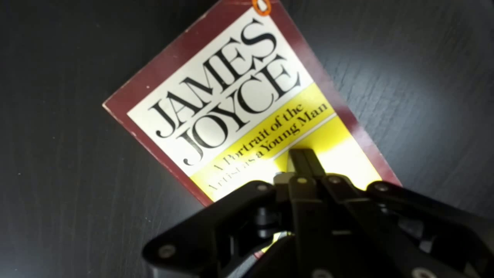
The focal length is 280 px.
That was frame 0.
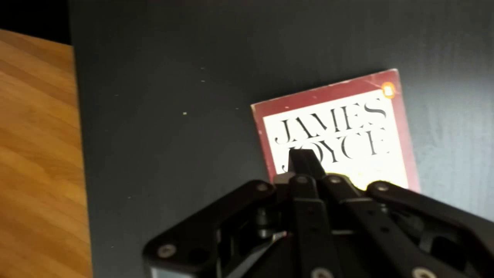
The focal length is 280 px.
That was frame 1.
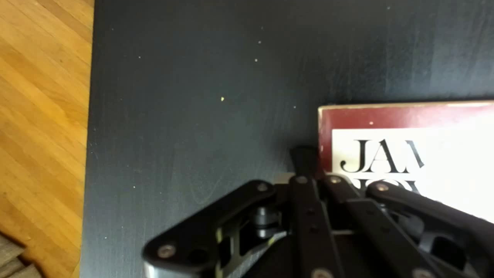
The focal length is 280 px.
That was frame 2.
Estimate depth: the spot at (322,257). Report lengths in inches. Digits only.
2.9
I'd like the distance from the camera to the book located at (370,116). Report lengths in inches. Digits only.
5.9
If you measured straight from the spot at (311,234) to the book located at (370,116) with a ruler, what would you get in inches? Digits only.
3.5
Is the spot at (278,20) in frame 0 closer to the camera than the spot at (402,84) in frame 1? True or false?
True.
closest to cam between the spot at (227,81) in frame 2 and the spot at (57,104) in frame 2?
spot at (227,81) in frame 2
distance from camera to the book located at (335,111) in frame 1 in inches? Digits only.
8.6
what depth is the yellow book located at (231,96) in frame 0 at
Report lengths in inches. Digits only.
6.1
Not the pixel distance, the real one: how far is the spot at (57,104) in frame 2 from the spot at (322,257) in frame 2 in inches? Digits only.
41.8
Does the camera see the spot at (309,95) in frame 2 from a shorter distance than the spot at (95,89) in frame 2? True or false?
True.
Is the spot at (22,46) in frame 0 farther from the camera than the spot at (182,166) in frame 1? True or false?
False.
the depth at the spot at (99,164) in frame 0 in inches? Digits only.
7.0
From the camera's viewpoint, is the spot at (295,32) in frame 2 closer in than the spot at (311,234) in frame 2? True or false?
False.
